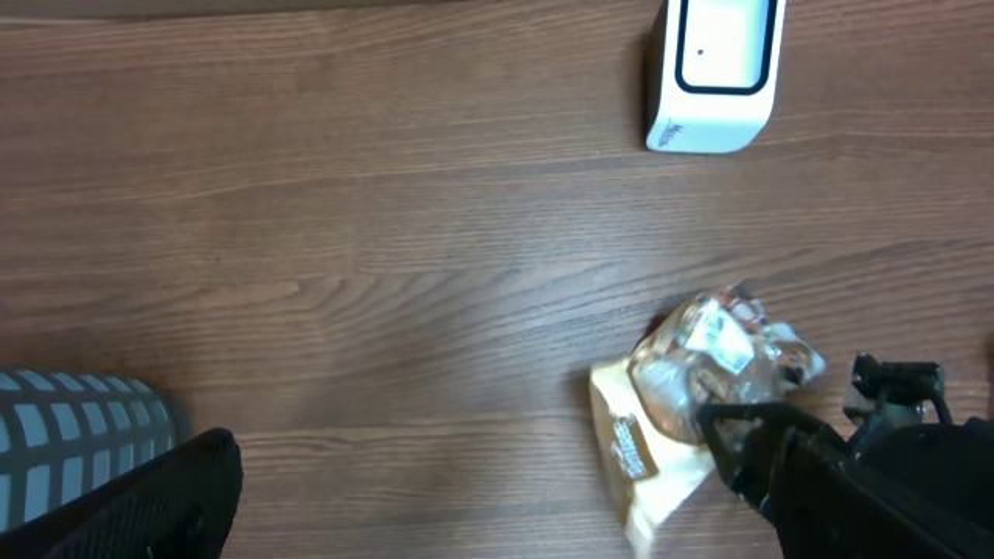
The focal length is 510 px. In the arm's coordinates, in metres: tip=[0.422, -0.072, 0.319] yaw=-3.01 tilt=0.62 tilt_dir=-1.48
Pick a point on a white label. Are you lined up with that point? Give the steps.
White label: pixel (718, 325)
Spot straight below the gripper: (485, 388)
Offset right in the picture: about 0.163 m
Offset up in the picture: about 0.047 m
Picture right, in the arm's axes = (cos(yaw), sin(yaw)) = (cos(-3.01), sin(-3.01)) = (-0.991, -0.131)
Picture up, in the arm's axes = (-sin(yaw), cos(yaw)) = (0.131, -0.991)
Move = offset right * picture right + offset up * picture up = 0.163 * (-0.991, -0.131) + 0.047 * (0.131, -0.991) = (-0.155, -0.068) m
Target = tip + move = (0.422, -0.072) + (-0.155, -0.068) = (0.267, -0.140) m
Distance to move = sqrt((-0.155)^2 + (-0.068)^2) = 0.169 m
Lined up (within 0.02 m)? 0.169 >= 0.02, so no
